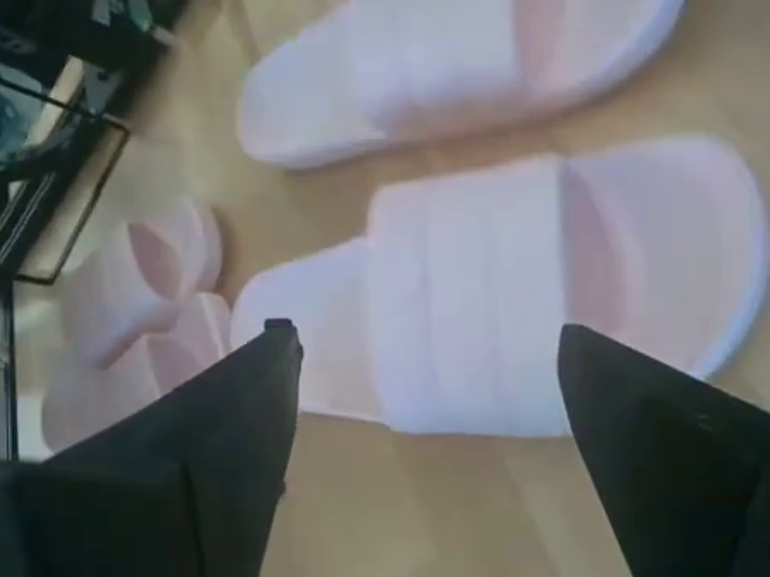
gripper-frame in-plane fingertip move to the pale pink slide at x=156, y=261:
0.167 meters to the left, then 0.075 meters down
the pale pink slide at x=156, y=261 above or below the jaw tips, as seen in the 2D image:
above
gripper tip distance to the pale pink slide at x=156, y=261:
0.320 meters
